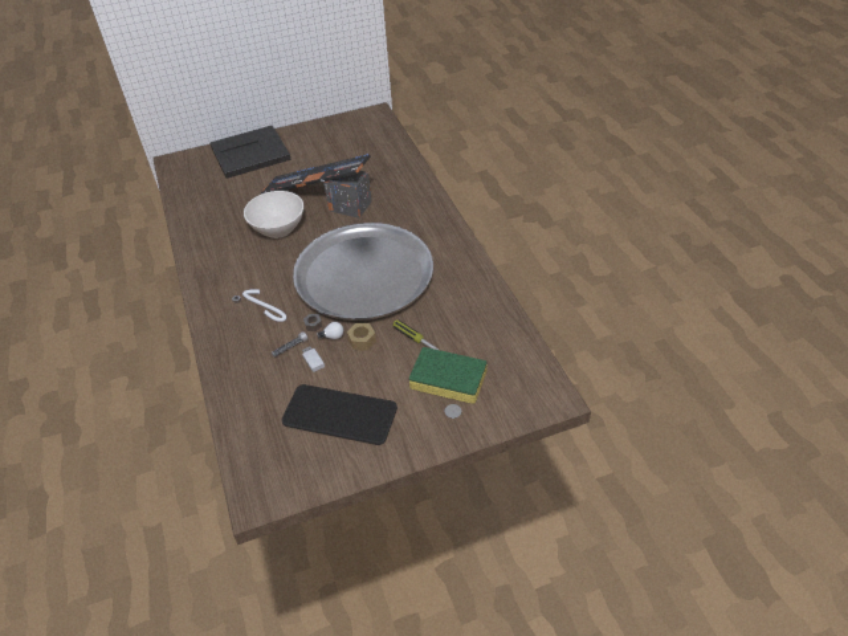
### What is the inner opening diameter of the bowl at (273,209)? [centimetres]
About 10 centimetres.

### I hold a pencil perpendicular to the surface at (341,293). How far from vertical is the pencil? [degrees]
About 0 deg.

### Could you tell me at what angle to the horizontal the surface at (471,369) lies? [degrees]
About 0 deg.

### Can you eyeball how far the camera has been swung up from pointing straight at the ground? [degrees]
About 44 deg.

